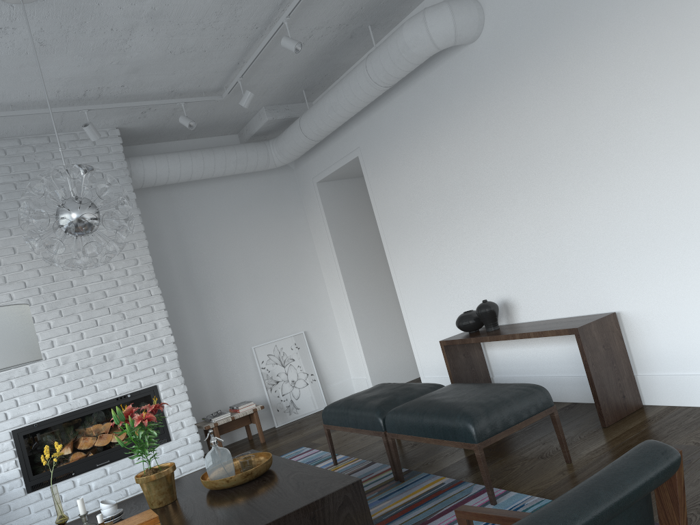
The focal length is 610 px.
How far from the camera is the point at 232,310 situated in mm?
6468

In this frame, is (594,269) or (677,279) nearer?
(677,279)

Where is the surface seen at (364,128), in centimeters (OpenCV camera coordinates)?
(14, -128, 577)

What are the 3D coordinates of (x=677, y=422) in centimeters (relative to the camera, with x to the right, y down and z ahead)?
(183, 90, 339)

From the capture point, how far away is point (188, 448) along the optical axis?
5434mm

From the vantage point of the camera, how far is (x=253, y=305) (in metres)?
6.59

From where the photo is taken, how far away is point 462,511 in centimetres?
209

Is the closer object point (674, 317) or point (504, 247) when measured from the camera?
point (674, 317)

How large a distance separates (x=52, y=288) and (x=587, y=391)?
4305mm

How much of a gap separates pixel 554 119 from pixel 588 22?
2.01 feet

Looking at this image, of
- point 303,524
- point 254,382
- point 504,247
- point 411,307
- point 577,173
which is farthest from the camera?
point 254,382

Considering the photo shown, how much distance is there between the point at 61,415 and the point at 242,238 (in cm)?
256

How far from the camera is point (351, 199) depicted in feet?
22.9

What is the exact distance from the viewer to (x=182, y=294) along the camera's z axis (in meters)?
6.24

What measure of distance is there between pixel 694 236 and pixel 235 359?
451cm

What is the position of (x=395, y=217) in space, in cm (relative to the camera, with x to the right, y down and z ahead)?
(42, -42, 566)

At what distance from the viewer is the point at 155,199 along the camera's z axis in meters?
6.27

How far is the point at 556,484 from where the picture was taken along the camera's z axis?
302cm

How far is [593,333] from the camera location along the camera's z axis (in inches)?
146

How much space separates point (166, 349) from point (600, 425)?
3662mm

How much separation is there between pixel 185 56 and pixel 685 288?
375 cm

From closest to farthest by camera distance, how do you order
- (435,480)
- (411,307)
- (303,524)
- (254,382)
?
(303,524)
(435,480)
(411,307)
(254,382)

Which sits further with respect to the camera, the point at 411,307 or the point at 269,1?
the point at 411,307
